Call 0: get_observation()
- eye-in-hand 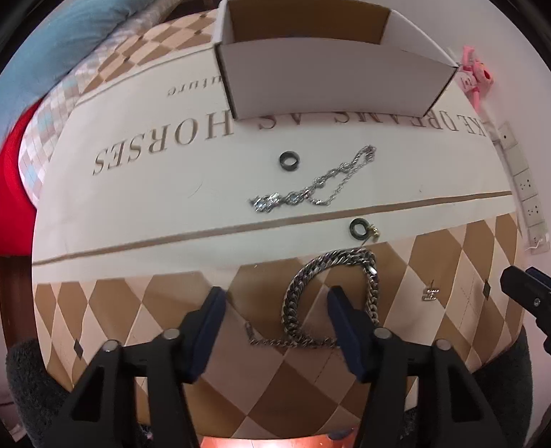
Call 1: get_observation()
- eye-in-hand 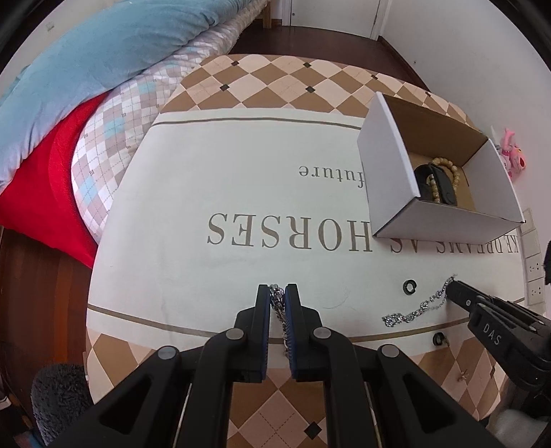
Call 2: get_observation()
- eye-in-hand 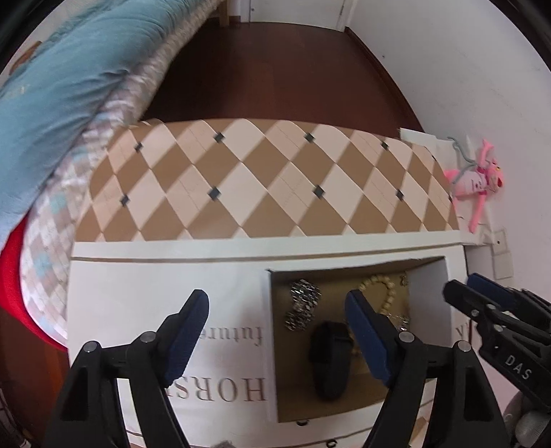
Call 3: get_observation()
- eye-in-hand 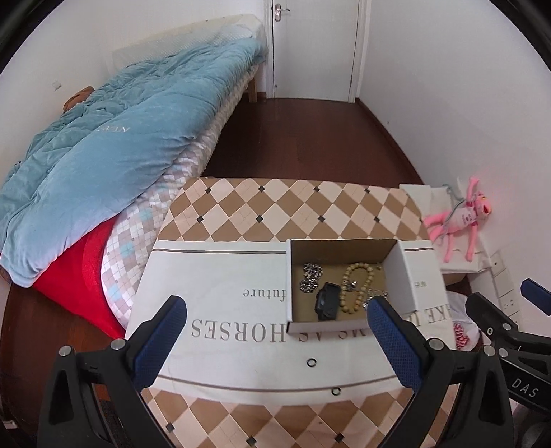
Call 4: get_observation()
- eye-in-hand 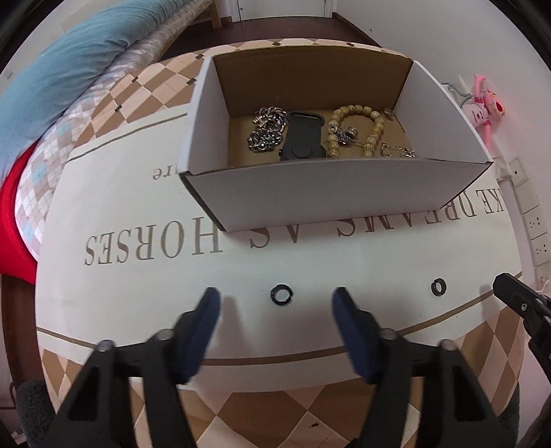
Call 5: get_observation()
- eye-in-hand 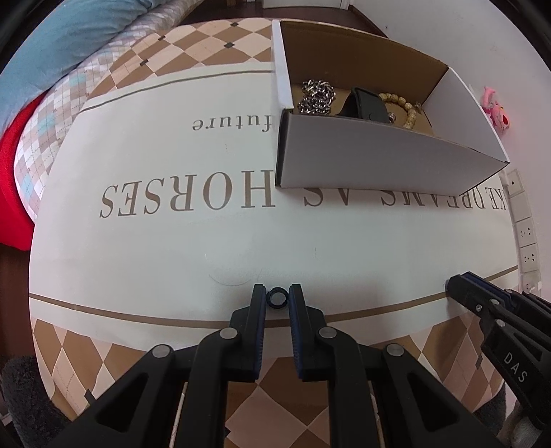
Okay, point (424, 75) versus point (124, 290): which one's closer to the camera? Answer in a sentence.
Of the two, point (424, 75) and point (124, 290), the one nearest the camera is point (124, 290).
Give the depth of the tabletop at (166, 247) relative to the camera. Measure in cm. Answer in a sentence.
From the viewpoint of this photo, the tabletop at (166, 247) is 13.3 centimeters away.
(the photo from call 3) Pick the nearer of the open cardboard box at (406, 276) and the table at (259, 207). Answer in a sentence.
Between the open cardboard box at (406, 276) and the table at (259, 207), the one more in the foreground is the open cardboard box.
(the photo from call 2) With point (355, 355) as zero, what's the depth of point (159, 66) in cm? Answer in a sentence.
Seen from the camera, point (159, 66) lies further off than point (355, 355) by about 17.9 centimeters.
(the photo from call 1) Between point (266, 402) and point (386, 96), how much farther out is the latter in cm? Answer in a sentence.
Behind point (266, 402), at a greater camera distance, sits point (386, 96), by 3.7 centimeters.
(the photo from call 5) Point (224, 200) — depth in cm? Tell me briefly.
The photo places point (224, 200) at a depth of 14.4 centimeters.
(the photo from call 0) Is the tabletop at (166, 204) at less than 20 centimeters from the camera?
Yep.
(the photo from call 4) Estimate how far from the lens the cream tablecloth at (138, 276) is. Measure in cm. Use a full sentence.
The distance from the camera to the cream tablecloth at (138, 276) comes out to 14.0 centimeters.
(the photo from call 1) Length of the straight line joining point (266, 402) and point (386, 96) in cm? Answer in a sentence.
The vector from point (266, 402) to point (386, 96) has a length of 28.3 centimeters.
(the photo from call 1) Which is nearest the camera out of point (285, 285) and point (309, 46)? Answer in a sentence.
Of point (309, 46) and point (285, 285), the one nearer the lens is point (285, 285).
